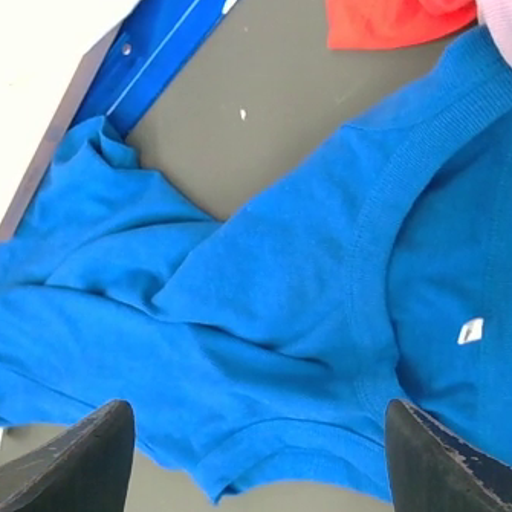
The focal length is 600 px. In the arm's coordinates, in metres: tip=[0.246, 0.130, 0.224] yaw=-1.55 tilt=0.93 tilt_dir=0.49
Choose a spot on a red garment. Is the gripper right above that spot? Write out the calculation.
Red garment: at (387, 3)
Spot straight below the gripper: (457, 343)
Error right in the picture: about -0.039 m
Error up in the picture: about 0.182 m
Picture right, in the arm's axes = (cos(yaw), sin(yaw)) = (cos(-1.55), sin(-1.55)) = (0.021, -1.000)
Picture up, in the arm's axes = (-sin(yaw), cos(yaw)) = (1.000, 0.021)
Move = error right * picture right + error up * picture up = -0.039 * (0.021, -1.000) + 0.182 * (1.000, 0.021) = (0.181, 0.043) m
Target = tip + move = (0.246, 0.130) + (0.181, 0.043) = (0.427, 0.173) m
Length of the move = sqrt(0.181^2 + 0.043^2) = 0.186 m
Lined up (within 0.02 m)? 0.186 >= 0.02, so no
